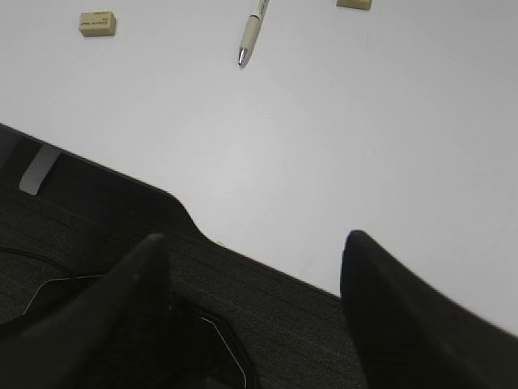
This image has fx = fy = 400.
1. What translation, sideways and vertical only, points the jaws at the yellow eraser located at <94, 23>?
Just 154 millimetres to the left and 49 millimetres up.
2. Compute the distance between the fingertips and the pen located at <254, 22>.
Estimated at 321 millimetres.
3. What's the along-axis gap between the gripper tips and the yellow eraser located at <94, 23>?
Looks like 328 millimetres.
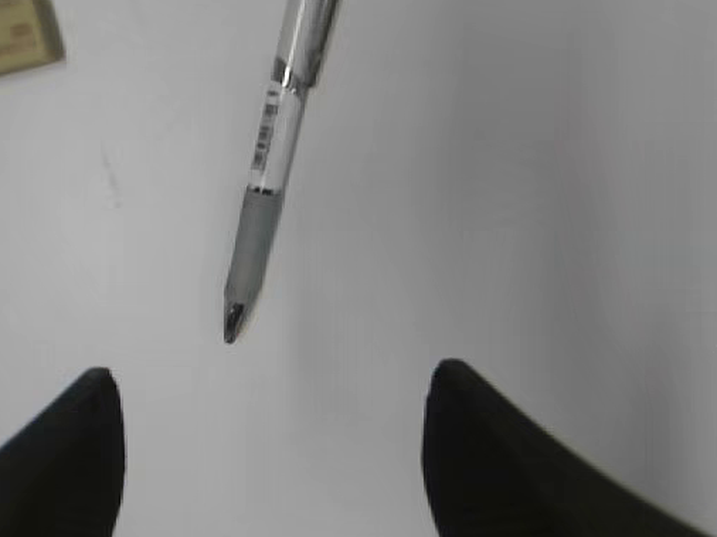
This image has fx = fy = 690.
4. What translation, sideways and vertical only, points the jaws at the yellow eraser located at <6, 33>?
Just 77 millimetres to the left and 52 millimetres up.
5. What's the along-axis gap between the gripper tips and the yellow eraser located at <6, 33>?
Looks like 117 millimetres.
